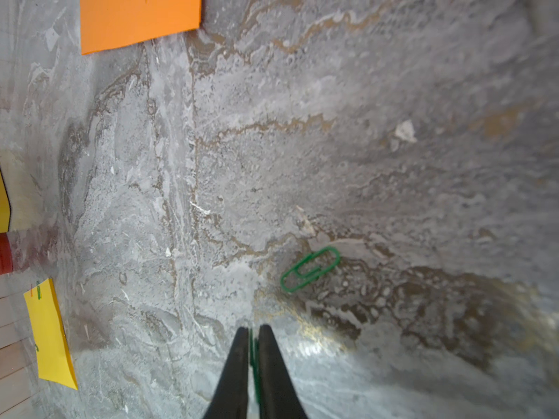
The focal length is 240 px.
The distance from the camera to the spot at pixel (126,138) comes out to 16.2 centimetres.
In camera coordinates, the spot at pixel (17,19) has a depth of 25.7 centimetres.
Of the spot at pixel (5,396) and the spot at pixel (376,372), the one nearer the lens is the spot at pixel (376,372).
Relative to the camera, the spot at pixel (343,161) sits at a depth of 9.0 centimetres.
Between the spot at pixel (116,177) and the spot at pixel (363,246), the one closer to the camera is the spot at pixel (363,246).
